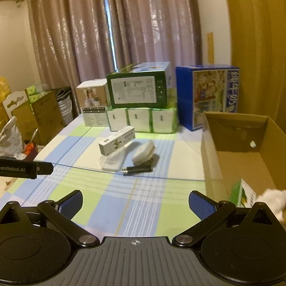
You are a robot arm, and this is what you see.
> Planning a pinch grasp on the white carton at (117, 141): how wide is it?
A: 4.4 cm
B: 7.5 cm
C: 12.7 cm
A: 4.4 cm
> What depth does the camera see the white carton at (117, 141) at?
A: 11.2 cm
B: 47.6 cm
C: 18.2 cm
D: 29.4 cm
B: 47.6 cm
> how far apart the white carton at (117, 141) and the black stick at (137, 170)
A: 7.1 cm
B: 10.4 cm
B: 10.4 cm
> What distance is the black stick at (137, 170) from the camera at?
A: 25.0 cm
B: 8.2 cm
C: 14.3 cm
D: 43.8 cm
D: 43.8 cm
